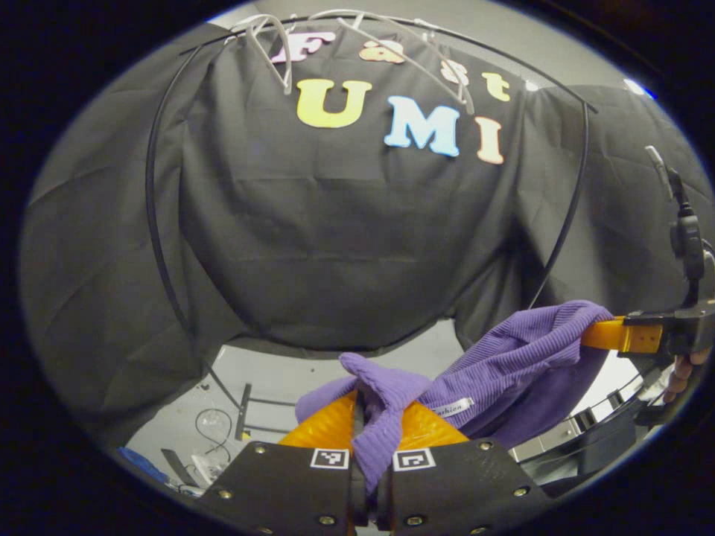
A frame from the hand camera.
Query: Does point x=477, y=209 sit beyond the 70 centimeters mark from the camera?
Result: Yes.
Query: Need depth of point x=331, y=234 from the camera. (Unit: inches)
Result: Estimated at 41.3 inches.
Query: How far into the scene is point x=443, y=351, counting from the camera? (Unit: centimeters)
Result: I'd say 137.6 centimeters.
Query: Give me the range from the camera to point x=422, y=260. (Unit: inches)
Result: I'd say 46.3 inches.
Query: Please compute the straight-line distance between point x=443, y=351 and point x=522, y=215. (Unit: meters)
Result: I'd say 1.045 meters.
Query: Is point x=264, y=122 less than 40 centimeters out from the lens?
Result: No.
